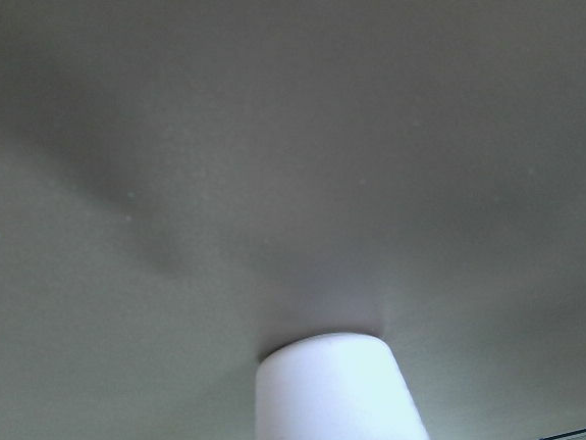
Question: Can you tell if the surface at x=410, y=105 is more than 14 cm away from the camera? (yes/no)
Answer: No.

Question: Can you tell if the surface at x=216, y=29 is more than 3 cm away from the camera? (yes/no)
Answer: Yes.

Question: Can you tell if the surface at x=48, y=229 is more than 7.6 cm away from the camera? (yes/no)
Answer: Yes.

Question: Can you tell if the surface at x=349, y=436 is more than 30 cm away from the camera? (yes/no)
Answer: No.

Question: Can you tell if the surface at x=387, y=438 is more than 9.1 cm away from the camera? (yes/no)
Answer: Yes.

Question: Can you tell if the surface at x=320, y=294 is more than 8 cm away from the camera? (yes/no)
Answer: Yes.

